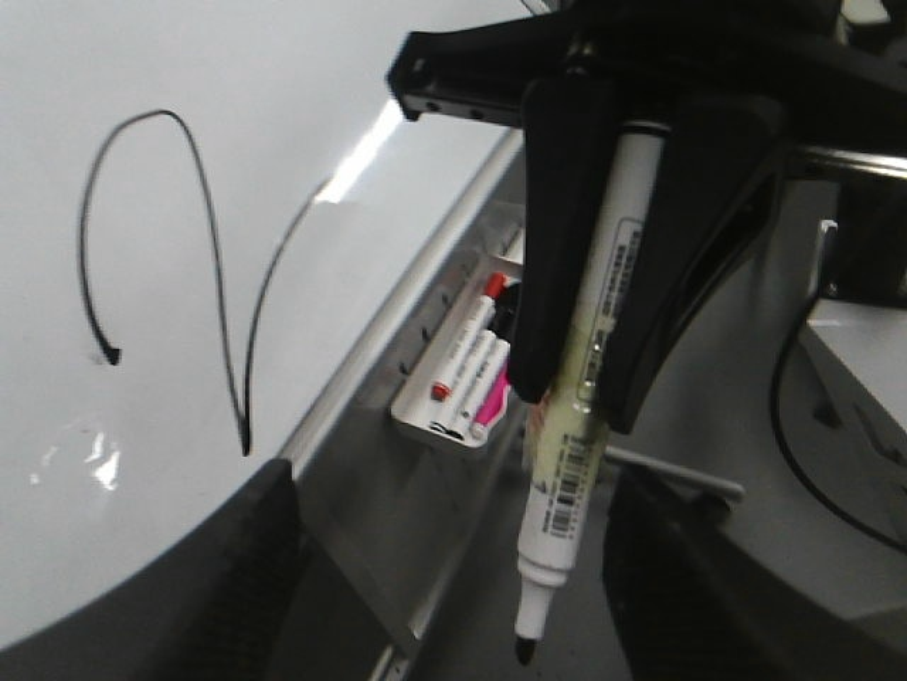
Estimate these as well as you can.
(1) fingers to the white marker at 569,429 how far
[centimetres] Answer in JSON.
Solution: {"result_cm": 5.3}
